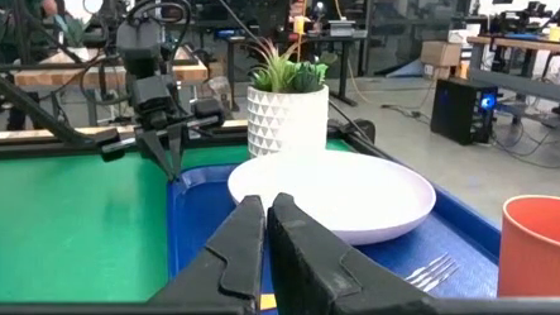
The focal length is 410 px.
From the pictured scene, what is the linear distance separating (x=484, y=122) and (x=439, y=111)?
0.365 m

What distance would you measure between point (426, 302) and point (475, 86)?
369.9 centimetres

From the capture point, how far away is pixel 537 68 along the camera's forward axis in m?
3.523

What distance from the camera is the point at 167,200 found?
0.503 metres

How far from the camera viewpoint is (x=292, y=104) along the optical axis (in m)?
0.616

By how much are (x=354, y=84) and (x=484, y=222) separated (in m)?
4.642

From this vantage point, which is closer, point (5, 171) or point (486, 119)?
point (5, 171)

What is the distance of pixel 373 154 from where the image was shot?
0.704m

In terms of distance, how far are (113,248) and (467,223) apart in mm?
386

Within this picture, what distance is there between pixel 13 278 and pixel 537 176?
313.5cm

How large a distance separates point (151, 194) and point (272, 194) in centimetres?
16.5

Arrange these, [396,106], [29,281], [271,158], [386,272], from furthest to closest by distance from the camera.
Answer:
1. [396,106]
2. [271,158]
3. [29,281]
4. [386,272]

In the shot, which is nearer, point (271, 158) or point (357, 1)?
point (271, 158)

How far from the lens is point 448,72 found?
4.804m

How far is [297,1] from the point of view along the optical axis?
442.7 cm

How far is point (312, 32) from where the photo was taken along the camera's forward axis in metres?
4.188

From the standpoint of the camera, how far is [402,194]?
533mm

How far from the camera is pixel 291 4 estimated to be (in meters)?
4.404

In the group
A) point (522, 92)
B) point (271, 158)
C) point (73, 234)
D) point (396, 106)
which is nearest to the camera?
point (73, 234)

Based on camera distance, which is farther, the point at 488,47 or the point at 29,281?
the point at 488,47

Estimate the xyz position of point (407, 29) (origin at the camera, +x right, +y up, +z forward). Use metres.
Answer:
(1.518, 1.538, 5.087)

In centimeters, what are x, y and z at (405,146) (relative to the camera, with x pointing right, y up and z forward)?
(98.0, 9.3, 338.4)

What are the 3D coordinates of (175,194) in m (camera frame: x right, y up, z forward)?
(-0.137, -0.048, 0.524)
